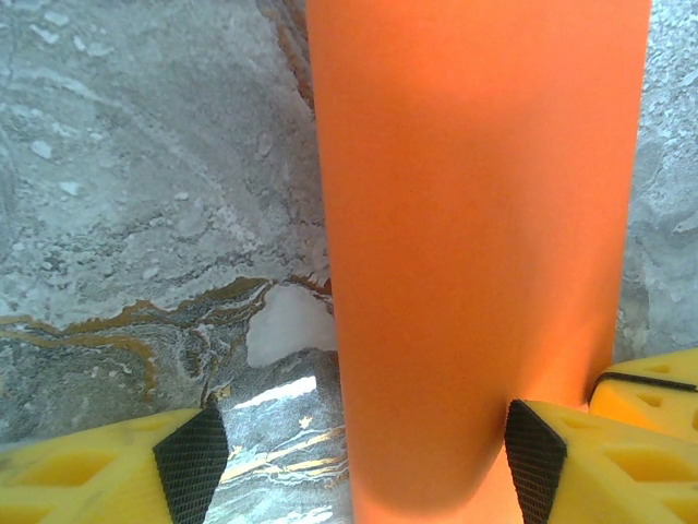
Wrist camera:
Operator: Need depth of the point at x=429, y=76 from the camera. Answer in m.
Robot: 0.080
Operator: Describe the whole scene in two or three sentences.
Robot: A smooth orange object with a curved surface runs from the top of the view to the bottom, over a grey stone-like surface with white and brown veins. Yellow gripper fingers with dark ridged pads reach in from the lower left and lower right. Bright light falls on parts of the scene, and one finger casts a shadow on the orange object.
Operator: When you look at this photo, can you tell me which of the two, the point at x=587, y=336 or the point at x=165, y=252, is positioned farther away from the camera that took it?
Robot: point at x=587, y=336
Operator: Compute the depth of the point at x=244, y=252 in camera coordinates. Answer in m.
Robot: 0.083
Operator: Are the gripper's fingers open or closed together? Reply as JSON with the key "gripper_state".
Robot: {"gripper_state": "open"}
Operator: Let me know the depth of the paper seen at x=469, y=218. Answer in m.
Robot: 0.090
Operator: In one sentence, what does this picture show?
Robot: A yellow gripper with dark textured pads is positioned around a smooth, curved orange object on a grey marbled surface.
